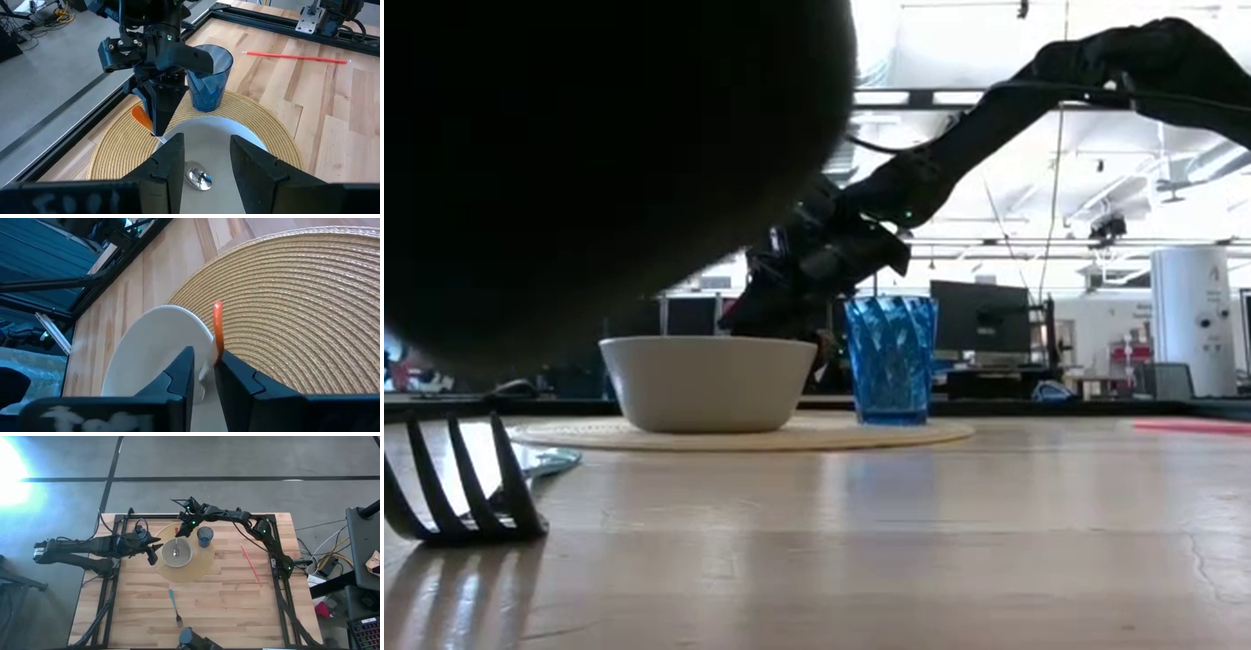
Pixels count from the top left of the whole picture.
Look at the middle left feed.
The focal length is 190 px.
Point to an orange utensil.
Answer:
(217,331)

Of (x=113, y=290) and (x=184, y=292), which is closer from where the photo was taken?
(x=184, y=292)

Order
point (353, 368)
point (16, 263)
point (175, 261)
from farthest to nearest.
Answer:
1. point (16, 263)
2. point (175, 261)
3. point (353, 368)

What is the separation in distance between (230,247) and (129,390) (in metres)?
0.214

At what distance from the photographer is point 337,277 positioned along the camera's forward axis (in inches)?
5.77

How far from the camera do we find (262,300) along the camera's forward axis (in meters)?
0.185

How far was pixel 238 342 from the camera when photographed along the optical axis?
0.191m

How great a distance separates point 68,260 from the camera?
9.179 feet

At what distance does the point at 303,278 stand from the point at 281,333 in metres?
0.050

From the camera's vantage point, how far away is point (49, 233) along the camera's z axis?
8.909 feet

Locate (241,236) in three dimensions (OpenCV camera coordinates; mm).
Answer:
(62, -105, 230)

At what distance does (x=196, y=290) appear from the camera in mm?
255

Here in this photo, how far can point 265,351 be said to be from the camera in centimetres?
17.0

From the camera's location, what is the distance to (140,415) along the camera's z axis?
1.31 inches

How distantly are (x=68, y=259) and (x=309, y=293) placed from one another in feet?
11.041

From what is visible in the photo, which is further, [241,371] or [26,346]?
[26,346]

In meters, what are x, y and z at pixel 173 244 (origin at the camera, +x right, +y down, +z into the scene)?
(-0.029, -0.139, 0.337)

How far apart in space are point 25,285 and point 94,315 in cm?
17.4

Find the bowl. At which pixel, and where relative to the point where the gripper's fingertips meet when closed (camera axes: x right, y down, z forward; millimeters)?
(155,351), offset (-53, 15, 128)
